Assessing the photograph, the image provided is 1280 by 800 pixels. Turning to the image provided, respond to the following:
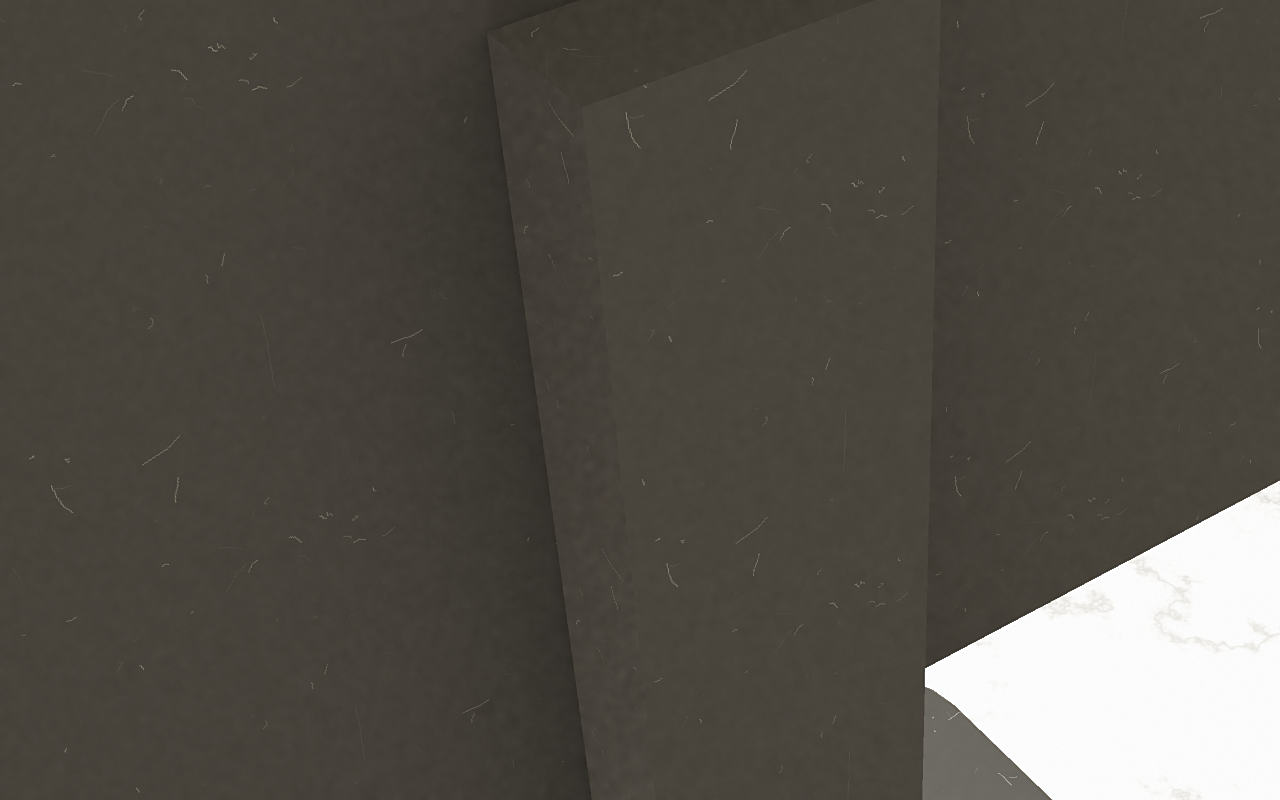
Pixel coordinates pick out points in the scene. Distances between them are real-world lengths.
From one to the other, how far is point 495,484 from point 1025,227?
104mm

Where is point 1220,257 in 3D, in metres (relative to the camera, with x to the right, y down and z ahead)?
(0.110, -0.027, 0.368)

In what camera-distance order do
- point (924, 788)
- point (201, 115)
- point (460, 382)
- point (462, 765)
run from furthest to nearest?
point (924, 788) > point (462, 765) > point (460, 382) > point (201, 115)

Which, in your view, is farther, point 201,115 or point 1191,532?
point 1191,532

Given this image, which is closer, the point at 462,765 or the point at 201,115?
the point at 201,115

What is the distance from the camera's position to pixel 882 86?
0.261m

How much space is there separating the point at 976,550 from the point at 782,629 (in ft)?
0.253

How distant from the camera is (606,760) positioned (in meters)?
0.331

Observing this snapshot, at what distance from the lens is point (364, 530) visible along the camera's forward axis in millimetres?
289

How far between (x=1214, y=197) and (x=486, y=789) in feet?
0.557

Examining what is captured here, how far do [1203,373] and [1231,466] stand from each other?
0.107 feet

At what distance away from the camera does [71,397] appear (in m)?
0.250

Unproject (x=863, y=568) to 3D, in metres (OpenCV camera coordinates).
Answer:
(0.036, 0.027, 0.313)

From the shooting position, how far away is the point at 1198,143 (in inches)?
13.64

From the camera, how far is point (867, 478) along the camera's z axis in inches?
11.90

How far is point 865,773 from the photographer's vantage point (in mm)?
344

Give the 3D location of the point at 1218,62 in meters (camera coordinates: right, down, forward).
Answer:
(0.101, -0.059, 0.338)

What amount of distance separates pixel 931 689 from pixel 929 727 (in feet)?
0.048

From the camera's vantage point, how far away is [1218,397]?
0.392 metres

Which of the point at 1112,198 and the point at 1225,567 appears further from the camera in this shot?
the point at 1225,567

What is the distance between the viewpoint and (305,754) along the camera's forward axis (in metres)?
0.306

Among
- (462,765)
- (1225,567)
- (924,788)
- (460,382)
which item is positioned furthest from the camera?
(1225,567)

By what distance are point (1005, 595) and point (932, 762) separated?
12.5 cm
